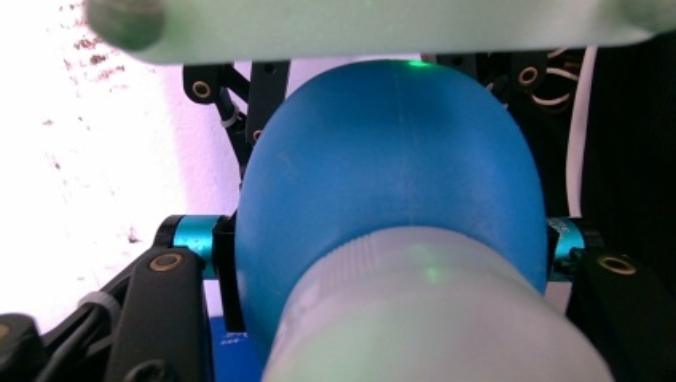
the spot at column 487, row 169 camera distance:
0.08 metres
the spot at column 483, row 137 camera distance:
0.08 metres
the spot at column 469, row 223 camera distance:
0.08 metres
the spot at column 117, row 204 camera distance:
0.26 metres
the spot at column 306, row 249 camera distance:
0.08 metres
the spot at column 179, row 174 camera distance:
0.26 metres
